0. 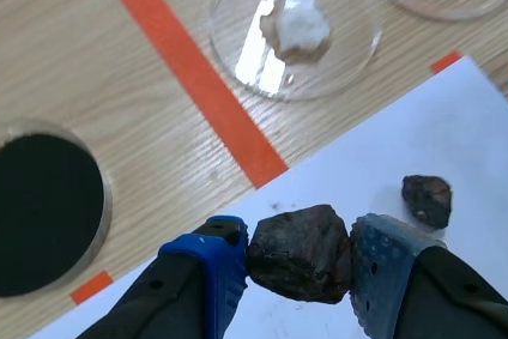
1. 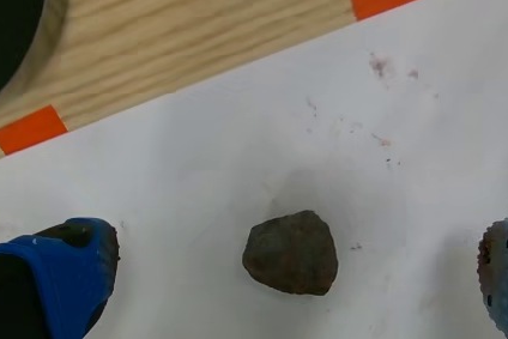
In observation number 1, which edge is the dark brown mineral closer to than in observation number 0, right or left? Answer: left
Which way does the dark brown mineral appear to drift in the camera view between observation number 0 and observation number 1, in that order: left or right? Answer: left
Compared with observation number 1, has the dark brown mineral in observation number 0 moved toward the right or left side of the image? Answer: right
